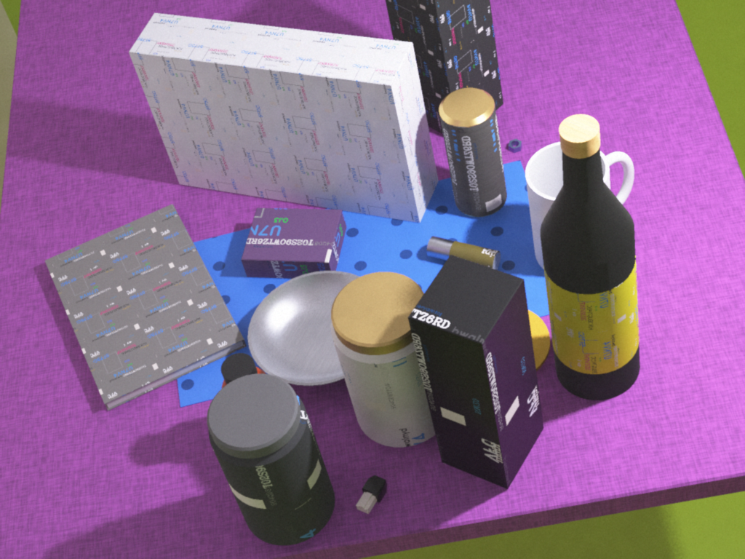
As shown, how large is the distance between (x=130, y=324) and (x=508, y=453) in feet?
1.380

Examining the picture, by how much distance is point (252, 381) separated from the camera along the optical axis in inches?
45.87

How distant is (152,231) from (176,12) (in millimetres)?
373

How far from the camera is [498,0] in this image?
165.6 cm

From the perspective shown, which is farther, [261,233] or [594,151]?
[261,233]

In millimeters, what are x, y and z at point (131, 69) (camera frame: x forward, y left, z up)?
(1686, 284, 247)

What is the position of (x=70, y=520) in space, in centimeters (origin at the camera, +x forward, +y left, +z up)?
(129.0, 27.2, -21.7)

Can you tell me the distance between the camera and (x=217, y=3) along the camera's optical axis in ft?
5.708

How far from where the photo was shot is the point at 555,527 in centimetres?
202.0

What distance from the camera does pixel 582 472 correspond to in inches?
48.58

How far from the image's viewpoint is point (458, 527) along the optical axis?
1.225m

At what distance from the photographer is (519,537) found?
2.019 metres

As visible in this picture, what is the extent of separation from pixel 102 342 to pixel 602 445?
1.627 ft

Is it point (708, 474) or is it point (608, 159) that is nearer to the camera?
point (708, 474)

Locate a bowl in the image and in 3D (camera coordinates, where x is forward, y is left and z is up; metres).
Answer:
[299, 330], at (1.382, 0.070, -0.049)

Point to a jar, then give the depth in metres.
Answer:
[271, 458], 1.135 metres

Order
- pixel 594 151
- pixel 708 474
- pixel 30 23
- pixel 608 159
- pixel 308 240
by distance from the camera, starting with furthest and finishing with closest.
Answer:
pixel 30 23 → pixel 308 240 → pixel 608 159 → pixel 708 474 → pixel 594 151

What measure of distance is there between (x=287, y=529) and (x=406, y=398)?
0.149m

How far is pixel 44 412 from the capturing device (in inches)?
54.14
